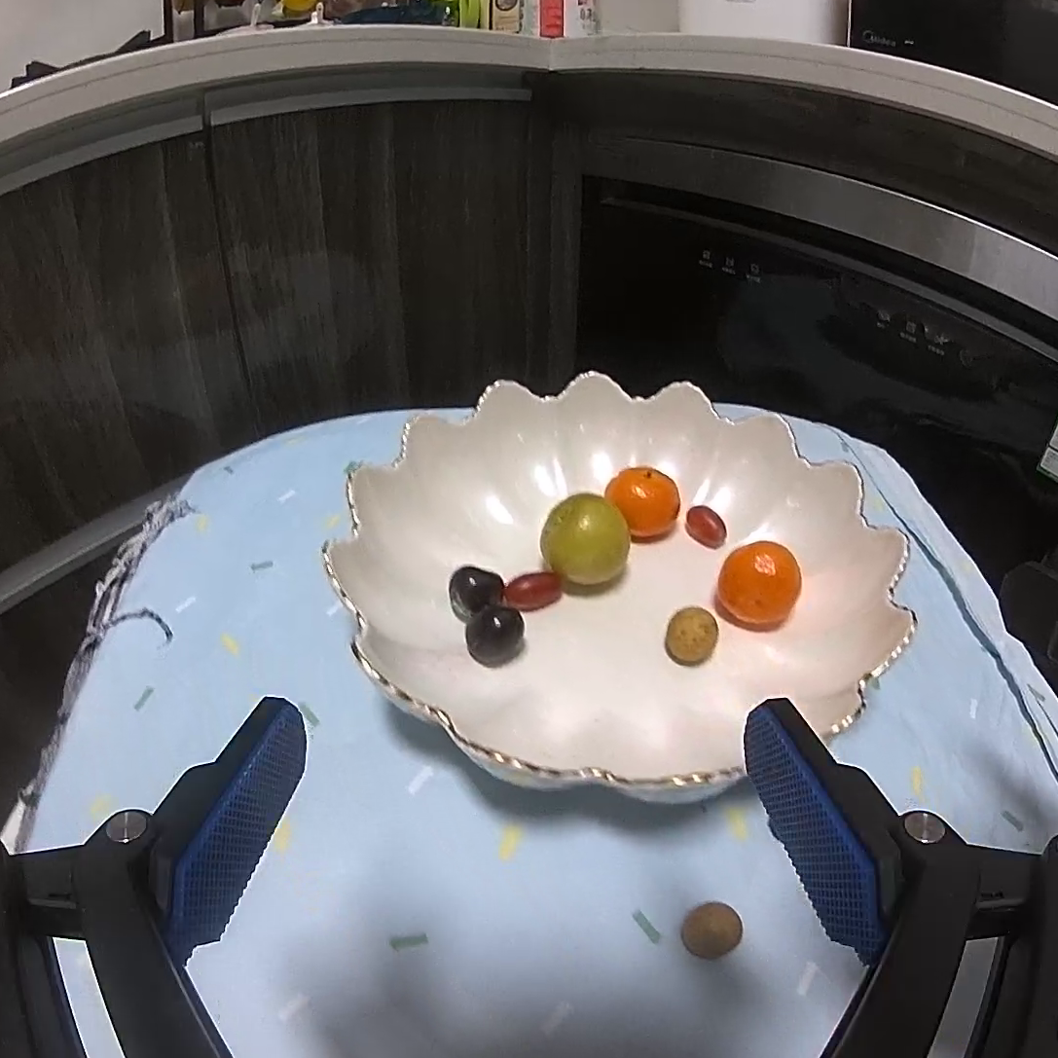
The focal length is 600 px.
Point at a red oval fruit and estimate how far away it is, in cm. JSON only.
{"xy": [529, 592], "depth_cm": 30.6}
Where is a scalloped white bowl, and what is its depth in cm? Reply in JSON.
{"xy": [593, 702], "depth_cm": 26.9}
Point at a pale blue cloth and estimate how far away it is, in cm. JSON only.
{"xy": [550, 1009], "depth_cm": 16.7}
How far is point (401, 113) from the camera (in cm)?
45.2
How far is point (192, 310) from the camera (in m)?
0.431
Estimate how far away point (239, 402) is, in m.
0.512
